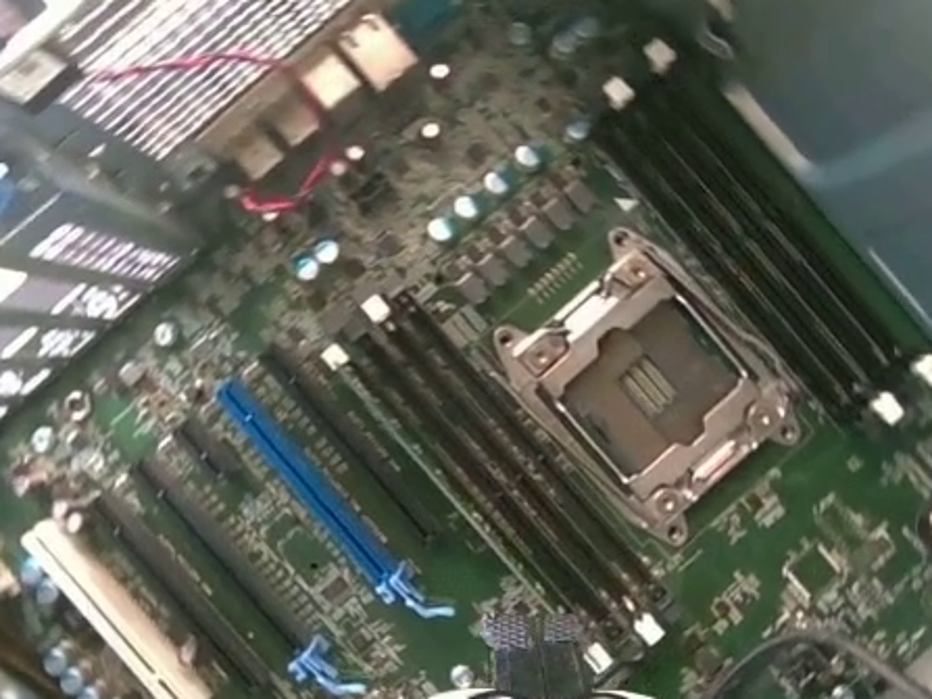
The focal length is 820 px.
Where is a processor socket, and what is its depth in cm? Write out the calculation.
Location: (653, 387)
Endpoints: (576, 299), (729, 471)
Span in the image = √((729 - 576)² + (471 - 299)²) = 230 px
Real span ≈ 8.3 cm
Distance from the camera = focal length × real span / span in the image = 820 × 8.3 / 230 = 29.6 cm
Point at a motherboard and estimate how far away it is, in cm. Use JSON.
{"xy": [520, 345], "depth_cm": 30.0}
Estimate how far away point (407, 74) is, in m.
0.278
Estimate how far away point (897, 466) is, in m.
0.305
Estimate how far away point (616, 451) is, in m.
0.299
